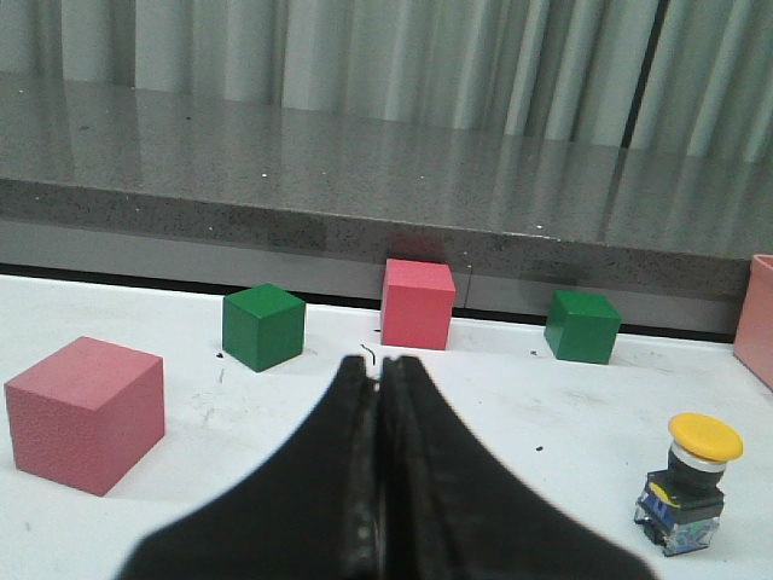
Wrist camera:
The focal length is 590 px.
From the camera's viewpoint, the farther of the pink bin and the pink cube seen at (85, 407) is the pink bin.
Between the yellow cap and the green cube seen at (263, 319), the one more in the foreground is the yellow cap.
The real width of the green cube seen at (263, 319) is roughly 64mm.
